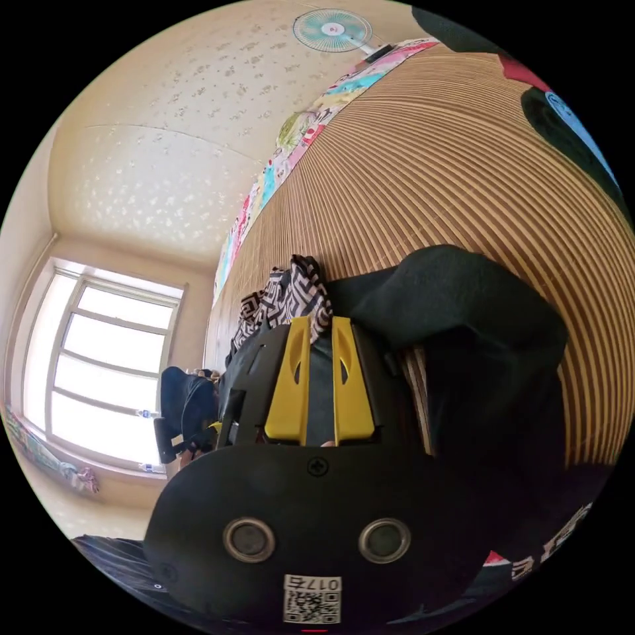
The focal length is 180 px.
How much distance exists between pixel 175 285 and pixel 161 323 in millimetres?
472

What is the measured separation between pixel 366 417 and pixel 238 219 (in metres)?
1.681

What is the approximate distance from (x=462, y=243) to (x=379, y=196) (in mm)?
125

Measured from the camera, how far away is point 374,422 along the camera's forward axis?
0.062 metres

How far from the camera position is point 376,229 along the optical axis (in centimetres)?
18.1

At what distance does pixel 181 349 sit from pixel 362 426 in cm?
207.5

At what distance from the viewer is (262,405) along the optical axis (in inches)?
2.62

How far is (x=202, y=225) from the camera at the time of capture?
141.8cm

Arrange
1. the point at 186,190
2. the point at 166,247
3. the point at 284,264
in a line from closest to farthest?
the point at 284,264 → the point at 186,190 → the point at 166,247

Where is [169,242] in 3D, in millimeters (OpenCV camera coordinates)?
(-1578, -862, 1483)

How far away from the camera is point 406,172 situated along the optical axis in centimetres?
15.5

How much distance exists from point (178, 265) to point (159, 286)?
0.342 m

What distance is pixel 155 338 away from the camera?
1.582m

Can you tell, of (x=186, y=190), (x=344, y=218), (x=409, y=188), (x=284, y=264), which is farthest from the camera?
(x=186, y=190)

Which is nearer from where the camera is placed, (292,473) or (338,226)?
(292,473)

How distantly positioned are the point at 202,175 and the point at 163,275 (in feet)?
4.074

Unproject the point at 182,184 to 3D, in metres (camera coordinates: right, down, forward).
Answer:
(-1.118, -1.145, 1.021)

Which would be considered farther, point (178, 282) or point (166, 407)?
point (178, 282)

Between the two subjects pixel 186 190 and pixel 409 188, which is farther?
pixel 186 190

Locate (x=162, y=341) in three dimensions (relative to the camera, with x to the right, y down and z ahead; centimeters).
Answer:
(-171.2, 19.6, 161.2)

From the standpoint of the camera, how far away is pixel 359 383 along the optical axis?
0.252 feet

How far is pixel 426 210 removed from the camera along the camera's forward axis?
133 mm

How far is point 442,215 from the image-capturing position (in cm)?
12.0
